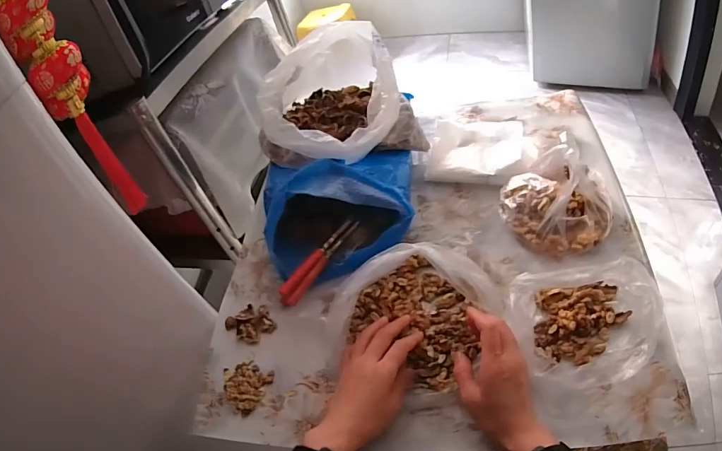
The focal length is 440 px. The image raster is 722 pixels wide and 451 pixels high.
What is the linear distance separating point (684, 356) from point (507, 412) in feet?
2.862

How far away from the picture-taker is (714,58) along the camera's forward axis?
3.885 feet

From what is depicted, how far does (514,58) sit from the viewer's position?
1935mm

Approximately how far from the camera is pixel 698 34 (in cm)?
115.3

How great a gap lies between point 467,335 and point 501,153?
0.294 metres

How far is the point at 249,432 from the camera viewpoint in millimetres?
480

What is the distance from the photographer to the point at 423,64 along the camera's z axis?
6.560ft

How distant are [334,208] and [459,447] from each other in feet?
1.172

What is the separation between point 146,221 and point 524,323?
44.98 inches

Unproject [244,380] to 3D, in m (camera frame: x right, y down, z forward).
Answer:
(-0.153, 0.196, 0.520)

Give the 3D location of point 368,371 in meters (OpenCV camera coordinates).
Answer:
(0.007, 0.145, 0.416)

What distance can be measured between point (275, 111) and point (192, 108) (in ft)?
0.816

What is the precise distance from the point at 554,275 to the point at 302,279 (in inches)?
12.57

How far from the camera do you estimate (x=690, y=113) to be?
1.387m

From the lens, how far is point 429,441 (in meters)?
0.428

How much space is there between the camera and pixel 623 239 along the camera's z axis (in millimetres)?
529

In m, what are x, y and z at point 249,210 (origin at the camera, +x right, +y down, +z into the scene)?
(-0.228, -0.033, 0.871)

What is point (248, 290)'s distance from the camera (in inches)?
24.88
